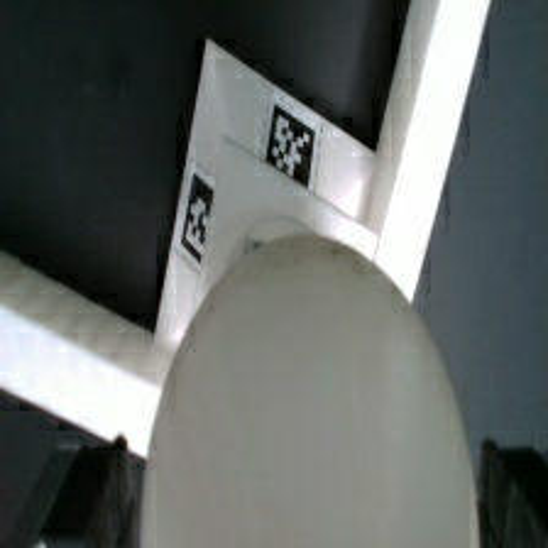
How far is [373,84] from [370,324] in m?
0.139

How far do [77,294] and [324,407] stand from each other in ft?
0.543

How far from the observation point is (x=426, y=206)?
6.96 inches

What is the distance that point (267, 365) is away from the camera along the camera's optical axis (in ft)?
0.243

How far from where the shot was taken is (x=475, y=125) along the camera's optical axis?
20.5cm

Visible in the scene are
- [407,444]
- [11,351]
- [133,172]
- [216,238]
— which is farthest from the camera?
[133,172]

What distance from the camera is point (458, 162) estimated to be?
0.679 feet

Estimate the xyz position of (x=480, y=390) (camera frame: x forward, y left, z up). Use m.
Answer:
(0.229, -0.120, -0.040)

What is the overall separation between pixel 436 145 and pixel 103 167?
0.157 m

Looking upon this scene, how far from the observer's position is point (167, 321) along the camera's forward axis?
0.661 feet

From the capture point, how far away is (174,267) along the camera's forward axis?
19.8 cm

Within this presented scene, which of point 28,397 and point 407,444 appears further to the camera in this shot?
point 28,397

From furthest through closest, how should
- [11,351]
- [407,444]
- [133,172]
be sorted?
[133,172] > [11,351] > [407,444]

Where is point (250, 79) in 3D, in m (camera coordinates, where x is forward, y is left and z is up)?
(0.187, 0.013, 0.052)

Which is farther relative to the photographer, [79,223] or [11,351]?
[79,223]

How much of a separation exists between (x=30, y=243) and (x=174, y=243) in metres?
0.069

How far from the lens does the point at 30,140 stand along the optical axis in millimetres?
184

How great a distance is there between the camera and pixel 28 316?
16.9 cm

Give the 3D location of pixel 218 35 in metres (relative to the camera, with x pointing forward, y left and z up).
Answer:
(0.186, 0.028, 0.063)

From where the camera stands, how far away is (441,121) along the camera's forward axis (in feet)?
0.565

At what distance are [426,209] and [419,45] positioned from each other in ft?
0.139

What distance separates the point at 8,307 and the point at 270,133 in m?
0.123
